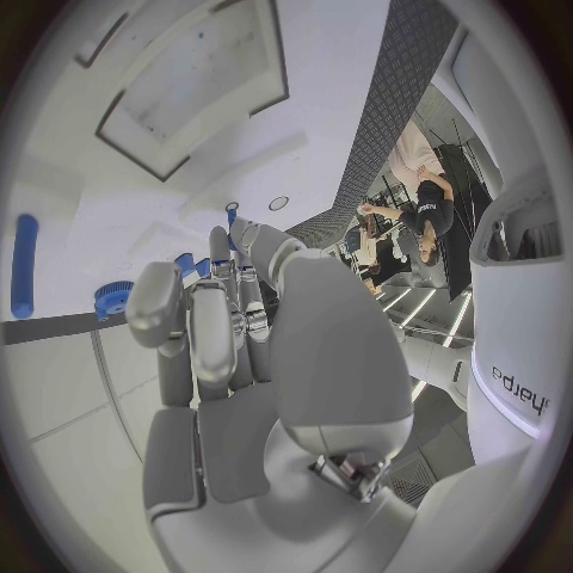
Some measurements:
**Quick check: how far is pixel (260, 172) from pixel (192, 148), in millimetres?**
~54 millimetres

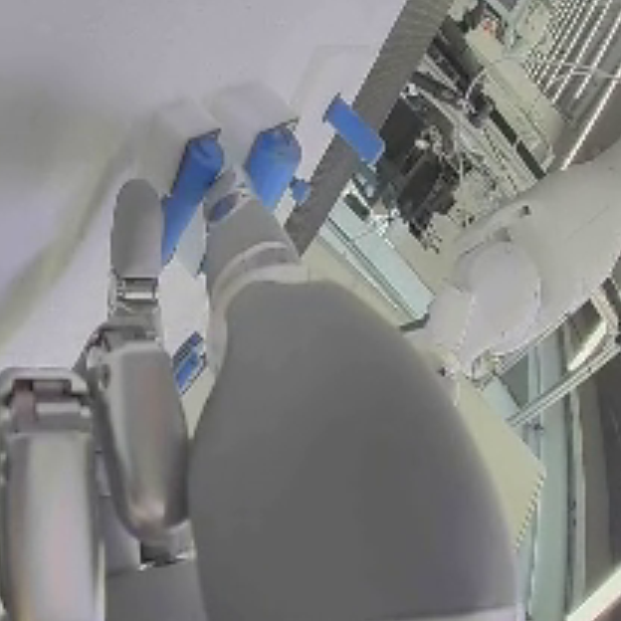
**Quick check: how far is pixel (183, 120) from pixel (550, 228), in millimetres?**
~377 millimetres

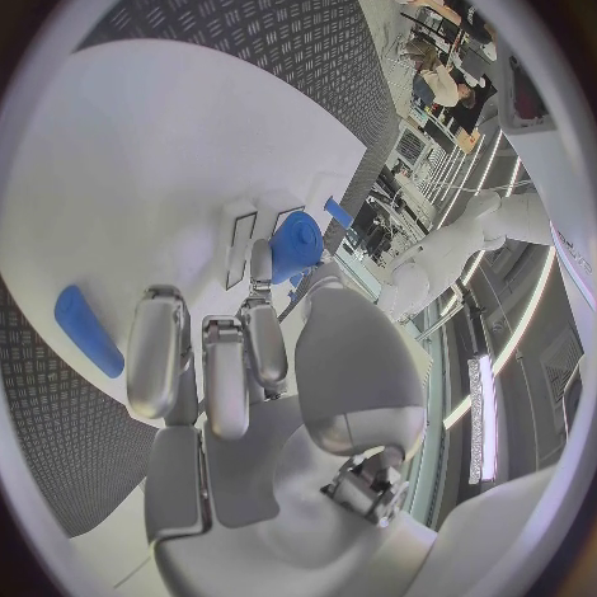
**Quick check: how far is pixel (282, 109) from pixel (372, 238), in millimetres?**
~1738 millimetres

